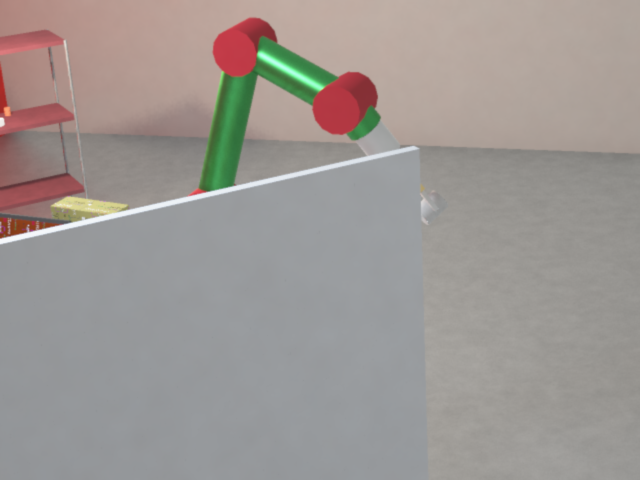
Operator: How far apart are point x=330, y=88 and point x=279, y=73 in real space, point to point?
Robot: approx 0.5 ft
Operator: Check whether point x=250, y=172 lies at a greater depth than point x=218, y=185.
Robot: yes
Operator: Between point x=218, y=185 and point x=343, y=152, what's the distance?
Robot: approx 10.6 ft
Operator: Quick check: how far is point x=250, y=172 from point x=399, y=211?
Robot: Straight line: 11.7 ft.
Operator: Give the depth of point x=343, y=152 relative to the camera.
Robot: 19.6 ft, roughly.
